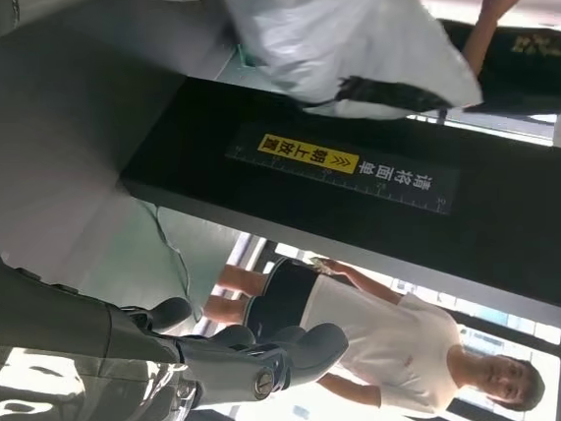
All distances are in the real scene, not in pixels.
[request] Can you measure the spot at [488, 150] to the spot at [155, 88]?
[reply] Around 30.0 cm, point to point.
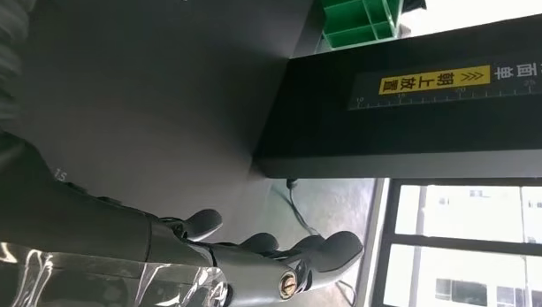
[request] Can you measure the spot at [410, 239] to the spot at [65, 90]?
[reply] Around 256.8 cm, point to point.
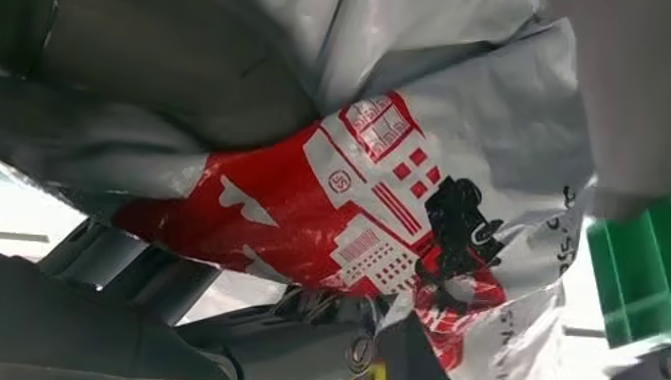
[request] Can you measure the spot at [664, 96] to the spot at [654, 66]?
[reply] Around 2.7 cm, point to point.
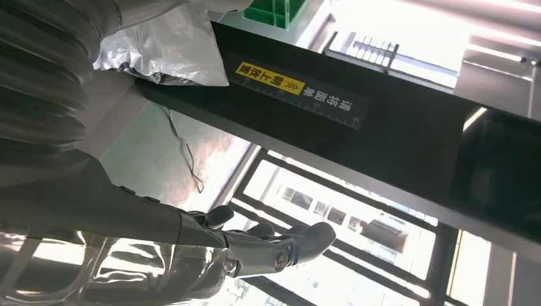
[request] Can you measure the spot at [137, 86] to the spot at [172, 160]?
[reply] Around 21.7 cm, point to point.
